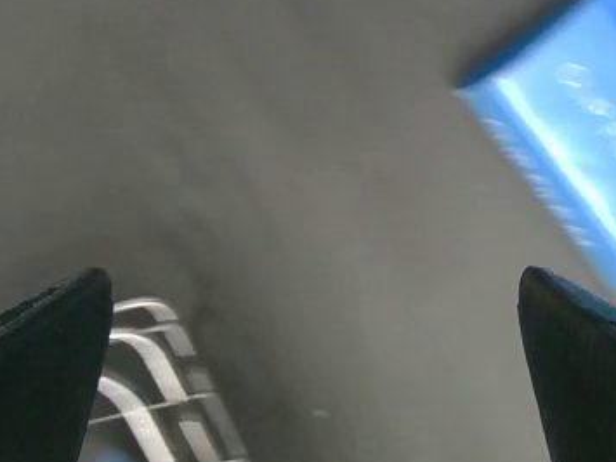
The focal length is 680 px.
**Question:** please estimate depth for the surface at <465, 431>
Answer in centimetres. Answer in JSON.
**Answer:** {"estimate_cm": 25.9}

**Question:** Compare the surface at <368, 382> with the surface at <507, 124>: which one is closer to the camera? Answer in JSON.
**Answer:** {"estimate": "surface at <507, 124>"}

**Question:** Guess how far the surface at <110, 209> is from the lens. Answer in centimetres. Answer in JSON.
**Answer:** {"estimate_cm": 23.2}

